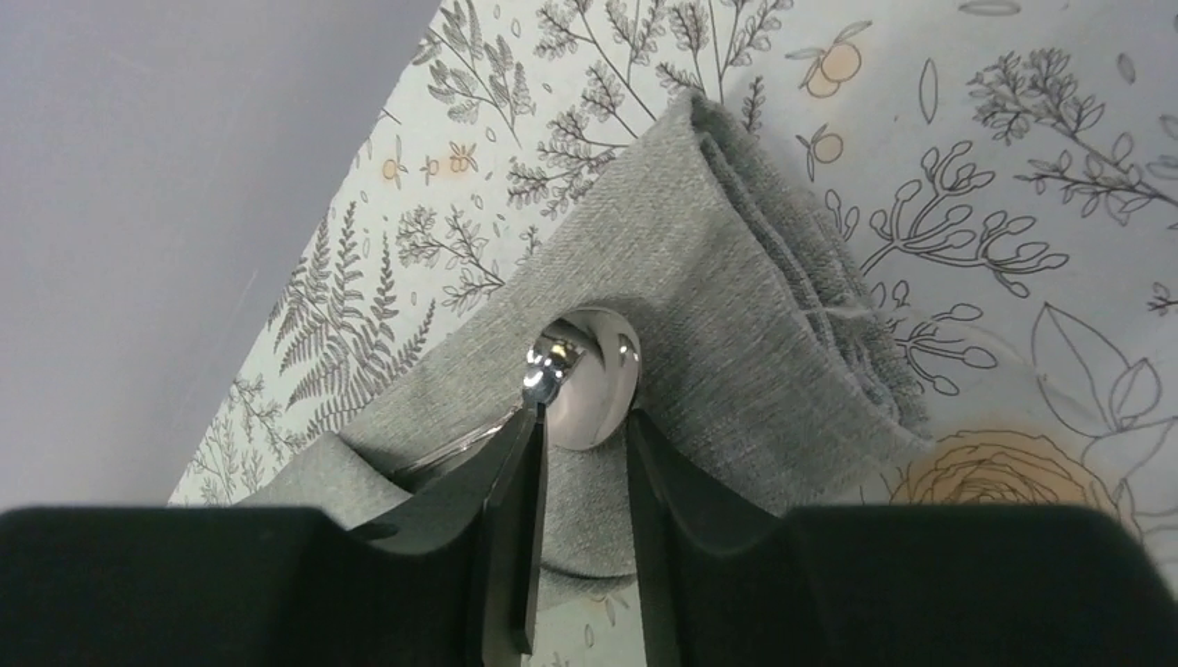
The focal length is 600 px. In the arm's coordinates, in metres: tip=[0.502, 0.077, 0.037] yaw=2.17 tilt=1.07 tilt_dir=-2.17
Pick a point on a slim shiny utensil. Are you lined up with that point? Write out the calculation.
Slim shiny utensil: at (582, 360)
Going straight down, the gripper lands at: (583, 414)
Offset right in the picture ≈ 0.004 m
Offset up in the picture ≈ 0.013 m
Picture right, in the arm's axes = (cos(yaw), sin(yaw)) = (cos(2.17), sin(2.17)) = (-0.564, 0.826)
Picture up, in the arm's axes = (-sin(yaw), cos(yaw)) = (-0.826, -0.564)
Move = offset right × picture right + offset up × picture up = 0.004 × (-0.564, 0.826) + 0.013 × (-0.826, -0.564) = (-0.013, -0.004) m
Target = tip + move = (0.502, 0.077) + (-0.013, -0.004) = (0.489, 0.073) m
Length of the move = √((-0.013)² + (-0.004)²) = 0.014 m
Lined up (within 0.02 m)? 0.014 < 0.02, so yes
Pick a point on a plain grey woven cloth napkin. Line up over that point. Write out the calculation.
Plain grey woven cloth napkin: at (698, 246)
Going straight down, the gripper lands at: (583, 414)
Offset right in the picture ≈ 0.036 m
Offset up in the picture ≈ 0.036 m
Picture right, in the arm's axes = (cos(yaw), sin(yaw)) = (cos(2.17), sin(2.17)) = (-0.564, 0.826)
Picture up, in the arm's axes = (-sin(yaw), cos(yaw)) = (-0.826, -0.564)
Move = offset right × picture right + offset up × picture up = 0.036 × (-0.564, 0.826) + 0.036 × (-0.826, -0.564) = (-0.050, 0.009) m
Target = tip + move = (0.502, 0.077) + (-0.050, 0.009) = (0.452, 0.086) m
Length of the move = √((-0.050)² + 0.009²) = 0.051 m
Lined up before moving (within 0.02 m)? 0.051 ≥ 0.02, so no
